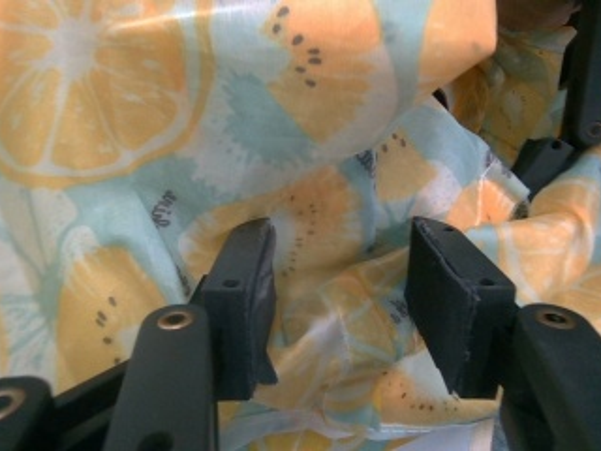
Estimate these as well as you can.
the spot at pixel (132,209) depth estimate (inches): 4.0
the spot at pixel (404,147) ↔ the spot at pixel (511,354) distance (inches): 2.6
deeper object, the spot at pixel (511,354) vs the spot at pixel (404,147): spot at pixel (404,147)
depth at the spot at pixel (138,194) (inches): 4.1
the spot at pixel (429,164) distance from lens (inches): 4.6
